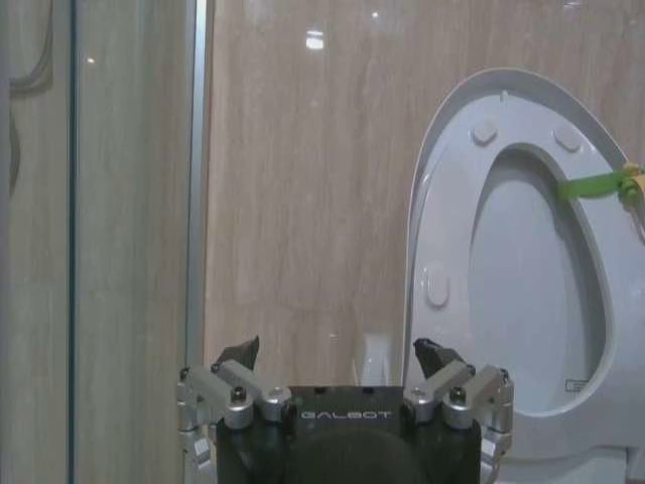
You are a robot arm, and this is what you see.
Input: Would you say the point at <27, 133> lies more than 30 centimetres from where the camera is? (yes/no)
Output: Yes
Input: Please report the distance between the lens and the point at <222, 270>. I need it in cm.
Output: 73.0 centimetres
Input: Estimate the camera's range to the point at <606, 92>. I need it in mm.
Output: 756 millimetres
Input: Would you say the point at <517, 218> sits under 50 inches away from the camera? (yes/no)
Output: Yes
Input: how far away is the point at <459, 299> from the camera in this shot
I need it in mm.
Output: 437 millimetres
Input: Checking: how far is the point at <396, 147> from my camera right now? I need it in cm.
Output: 74.9 centimetres
